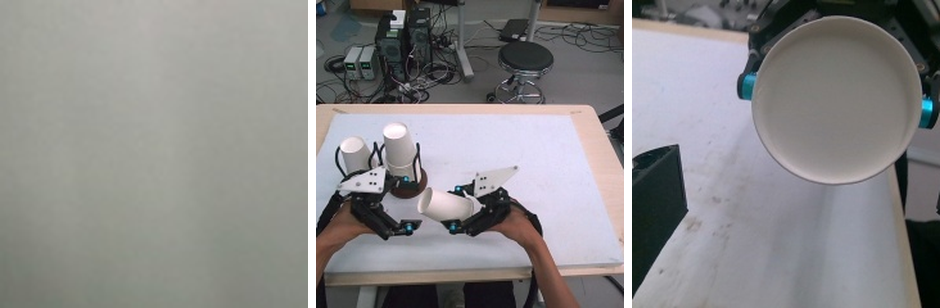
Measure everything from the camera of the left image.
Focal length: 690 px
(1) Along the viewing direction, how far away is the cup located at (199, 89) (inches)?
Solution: 2.7
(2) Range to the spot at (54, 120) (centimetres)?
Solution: 7.0
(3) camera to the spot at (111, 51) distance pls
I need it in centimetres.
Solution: 6.8
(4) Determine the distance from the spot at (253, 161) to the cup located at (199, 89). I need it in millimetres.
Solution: 9
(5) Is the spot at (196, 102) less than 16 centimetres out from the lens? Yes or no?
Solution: Yes
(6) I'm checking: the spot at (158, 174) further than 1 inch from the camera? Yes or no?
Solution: Yes
